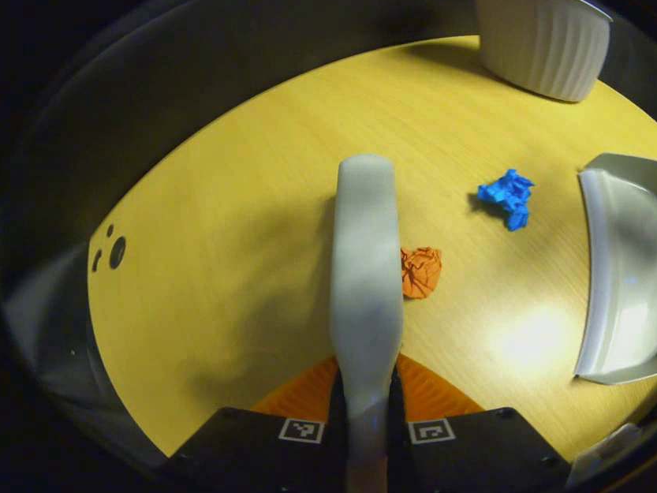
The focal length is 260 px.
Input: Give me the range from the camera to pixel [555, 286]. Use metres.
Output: 0.120 metres
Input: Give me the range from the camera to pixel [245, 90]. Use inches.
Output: 11.1 inches
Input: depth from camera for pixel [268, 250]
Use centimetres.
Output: 20.0 centimetres
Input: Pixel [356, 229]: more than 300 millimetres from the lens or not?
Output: No
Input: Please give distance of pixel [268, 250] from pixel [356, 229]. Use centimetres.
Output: 9.8 centimetres
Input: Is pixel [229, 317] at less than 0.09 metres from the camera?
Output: No
